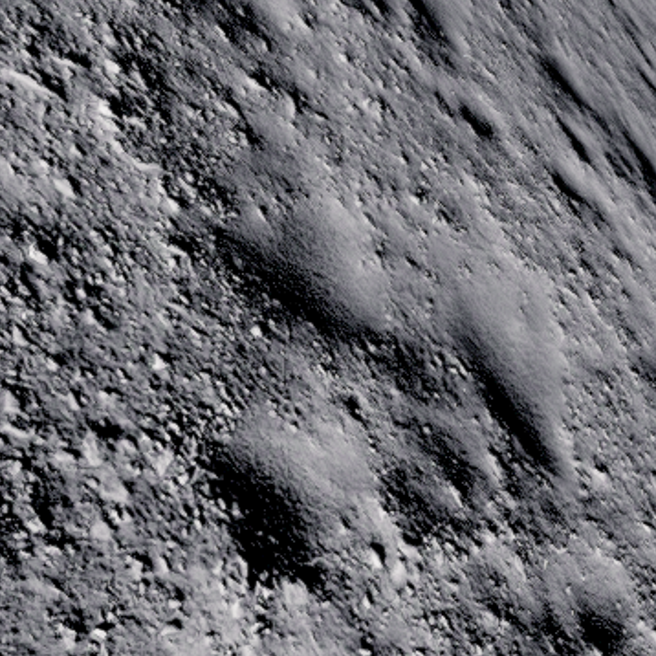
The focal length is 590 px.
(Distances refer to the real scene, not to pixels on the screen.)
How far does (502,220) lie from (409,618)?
3.20 meters

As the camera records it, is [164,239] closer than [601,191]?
Yes

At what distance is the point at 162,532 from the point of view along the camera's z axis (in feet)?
7.50

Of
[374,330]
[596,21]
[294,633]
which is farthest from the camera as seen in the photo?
[596,21]

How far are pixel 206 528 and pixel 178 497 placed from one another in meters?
0.16

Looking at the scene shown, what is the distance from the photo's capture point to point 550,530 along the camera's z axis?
3522 millimetres

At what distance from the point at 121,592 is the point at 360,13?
4511 mm

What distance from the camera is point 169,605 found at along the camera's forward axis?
7.21 feet

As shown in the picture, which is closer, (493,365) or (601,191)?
(493,365)

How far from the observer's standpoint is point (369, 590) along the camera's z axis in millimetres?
2668

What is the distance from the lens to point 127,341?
2.51 metres

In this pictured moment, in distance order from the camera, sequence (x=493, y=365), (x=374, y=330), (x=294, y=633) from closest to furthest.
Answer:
1. (x=294, y=633)
2. (x=374, y=330)
3. (x=493, y=365)

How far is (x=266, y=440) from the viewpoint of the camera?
2.68 meters

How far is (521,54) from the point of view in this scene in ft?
21.7

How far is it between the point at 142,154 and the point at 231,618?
82.5 inches

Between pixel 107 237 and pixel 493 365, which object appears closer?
pixel 107 237

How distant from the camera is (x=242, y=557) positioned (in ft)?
7.92

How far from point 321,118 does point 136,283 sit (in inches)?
75.1

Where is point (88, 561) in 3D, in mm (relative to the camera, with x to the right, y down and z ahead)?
(-787, 782, 2119)

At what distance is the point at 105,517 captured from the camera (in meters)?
2.20

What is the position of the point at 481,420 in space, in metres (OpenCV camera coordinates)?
(0.96, 0.57, 3.58)

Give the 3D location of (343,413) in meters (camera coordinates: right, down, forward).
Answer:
(0.09, 0.43, 2.99)

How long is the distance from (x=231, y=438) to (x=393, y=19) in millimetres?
4205
